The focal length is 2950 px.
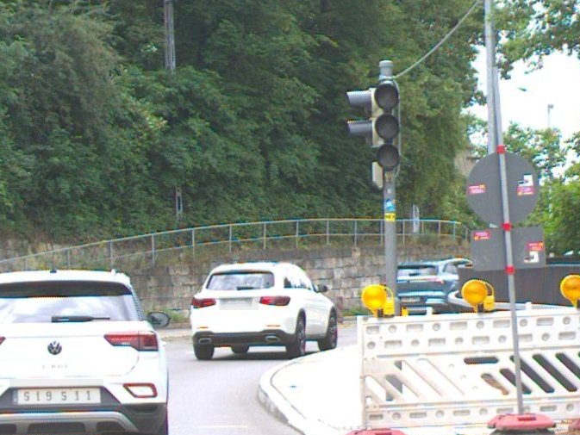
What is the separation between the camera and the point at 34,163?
73105 mm

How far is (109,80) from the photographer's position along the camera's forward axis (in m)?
75.1

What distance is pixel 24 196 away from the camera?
72446 millimetres

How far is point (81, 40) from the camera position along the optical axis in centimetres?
7456

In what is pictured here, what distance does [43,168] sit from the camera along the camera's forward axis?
239ft

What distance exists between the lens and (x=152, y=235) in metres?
78.8

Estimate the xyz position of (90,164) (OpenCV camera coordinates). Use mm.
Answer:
(-5074, -1351, 75190)

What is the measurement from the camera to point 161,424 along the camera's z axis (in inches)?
870

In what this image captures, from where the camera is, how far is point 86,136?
74900 mm

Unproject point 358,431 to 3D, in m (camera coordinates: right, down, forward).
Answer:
(0.64, 1.97, 27.39)

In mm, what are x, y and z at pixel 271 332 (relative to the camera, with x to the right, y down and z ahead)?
(-302, 1906, 49034)

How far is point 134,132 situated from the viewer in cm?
7700
